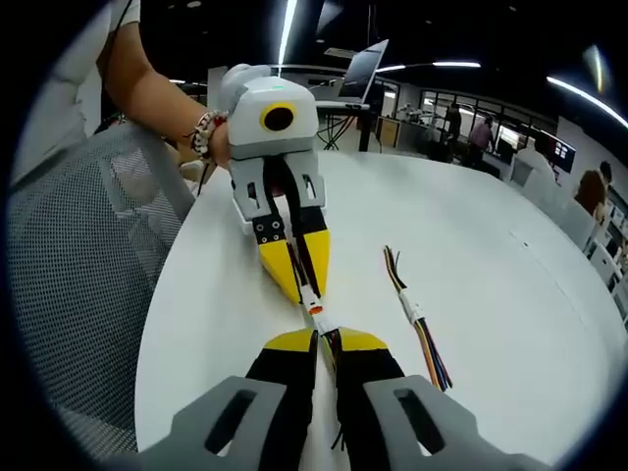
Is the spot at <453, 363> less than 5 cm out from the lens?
no

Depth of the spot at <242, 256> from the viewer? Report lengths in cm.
20.3 cm

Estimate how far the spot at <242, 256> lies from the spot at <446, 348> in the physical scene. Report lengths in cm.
21.0 cm

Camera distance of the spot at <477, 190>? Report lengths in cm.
47.9 cm

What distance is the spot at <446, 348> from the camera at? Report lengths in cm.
13.0 cm

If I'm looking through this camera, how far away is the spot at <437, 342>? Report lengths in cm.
13.6 cm

